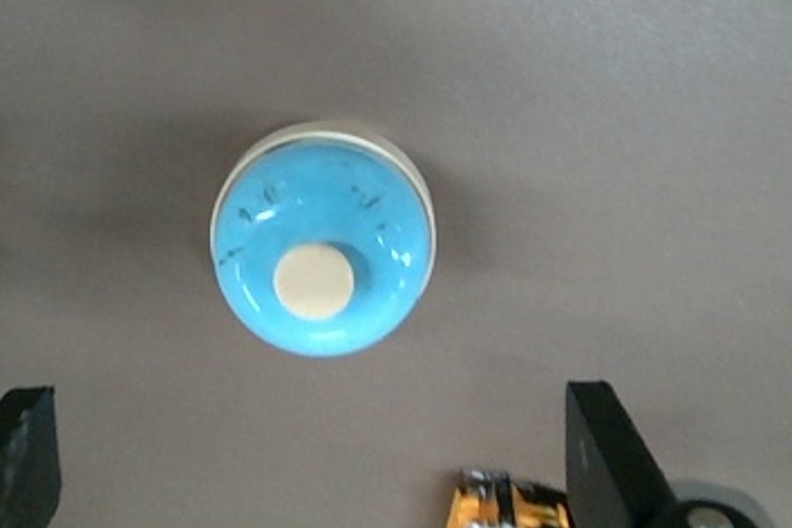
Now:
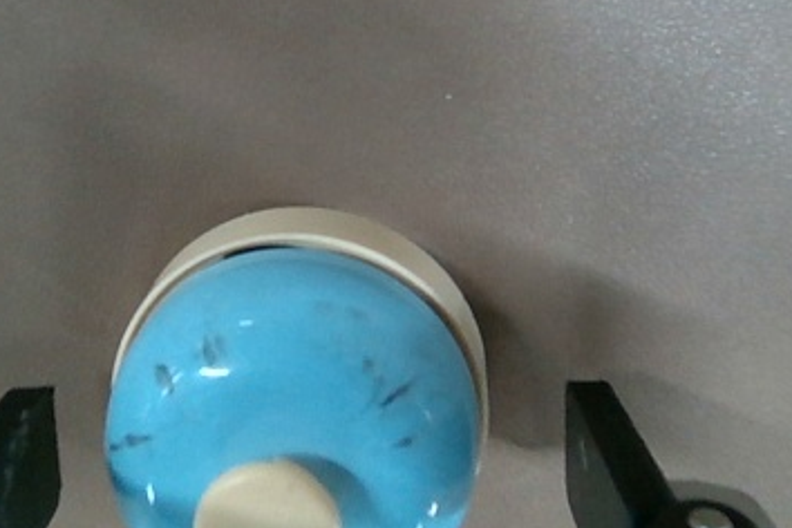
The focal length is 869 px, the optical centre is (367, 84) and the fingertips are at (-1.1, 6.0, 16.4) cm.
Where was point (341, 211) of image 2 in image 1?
[333, 121]
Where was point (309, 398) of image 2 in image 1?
[326, 209]
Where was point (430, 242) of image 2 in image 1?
[388, 132]
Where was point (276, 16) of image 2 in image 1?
[275, 11]
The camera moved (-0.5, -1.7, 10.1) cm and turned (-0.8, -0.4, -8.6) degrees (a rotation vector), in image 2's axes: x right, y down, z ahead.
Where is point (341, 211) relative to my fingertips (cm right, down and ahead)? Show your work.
In image 1: (333, 121)
Lens distortion: small
Corrected for the turn = (333, 121) rotated by (0.8, 0.4, 8.6) degrees = (335, 104)
Shift in y = 104 - 211 = -107 px
Pixels from centre = 104 - 84 = 20 px
Depth = (focal length · move down - pixels from centre · move ahead) / shift = (869 · (-1.7) - 20 · 10.1) / (-107) = (-1477.3 - 202) / (-107) = -1679.3 / (-107) = 15.7 cm
Right of the camera = (x - centre x) · depth / focal length = (341 - 367) · 15.7 / 869 = -0.5 cm
Down from the camera = (y - centre y) · depth / focal length = (211 - 84) · 15.7 / 869 = 2.3 cm
From the fingertips = (right, down, depth) - fingertips = (-0.5, 2.3, 15.7) - (-1.1, 6.0, 16.4) = (0.6, -3.7, -0.7) cm
Between the fingers? no
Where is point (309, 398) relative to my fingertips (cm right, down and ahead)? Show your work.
In image 1: (326, 209)
Lens distortion: small
Corrected for the turn = (326, 209) rotated by (0.8, 0.4, 8.6) degrees = (315, 190)
Shift in y = 190 - 398 = -208 px
Pixels from centre = 190 - 84 = 106 px
Depth = (focal length · move down - pixels from centre · move ahead) / shift = (869 · (-1.7) - 106 · 10.1) / (-208) = (-1477.3 - 1070.6) / (-208) = -2547.9 / (-208) = 12.2 cm
Right of the camera = (x - centre x) · depth / focal length = (309 - 367) · 12.2 / 869 = -0.8 cm
Down from the camera = (y - centre y) · depth / focal length = (398 - 84) · 12.2 / 869 = 4.4 cm
From the fingertips = (right, down, depth) - fingertips = (-0.8, 4.4, 12.2) - (-1.1, 6.0, 16.4) = (0.3, -1.6, -4.2) cm
Between the fingers? no
